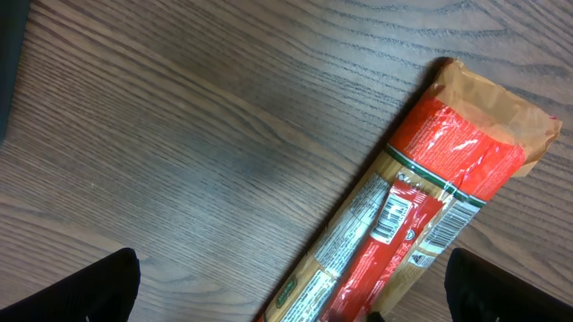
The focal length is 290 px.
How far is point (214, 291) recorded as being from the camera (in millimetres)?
266

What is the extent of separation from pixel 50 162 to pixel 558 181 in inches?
15.64

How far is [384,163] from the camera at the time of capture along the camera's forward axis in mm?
198

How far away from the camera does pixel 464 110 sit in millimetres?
178

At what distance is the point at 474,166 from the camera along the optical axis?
0.184m

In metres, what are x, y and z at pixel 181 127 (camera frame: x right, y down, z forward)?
(-0.079, -0.026, 0.213)

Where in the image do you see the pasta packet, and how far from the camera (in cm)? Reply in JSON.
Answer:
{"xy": [394, 215], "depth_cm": 19.1}

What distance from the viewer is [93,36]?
0.628 feet

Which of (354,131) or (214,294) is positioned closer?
(354,131)

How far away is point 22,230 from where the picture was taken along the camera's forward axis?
9.66 inches

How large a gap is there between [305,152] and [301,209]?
1.92 inches

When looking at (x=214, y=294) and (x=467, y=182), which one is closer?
(x=467, y=182)

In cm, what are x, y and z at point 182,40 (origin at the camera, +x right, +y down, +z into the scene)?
(-7.1, -8.1, 19.2)

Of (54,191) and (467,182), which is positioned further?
(54,191)

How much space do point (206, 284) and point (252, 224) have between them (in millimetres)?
79

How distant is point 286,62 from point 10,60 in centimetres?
18.7

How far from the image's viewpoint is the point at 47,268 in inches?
10.21

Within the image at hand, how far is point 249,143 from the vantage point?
0.711 feet
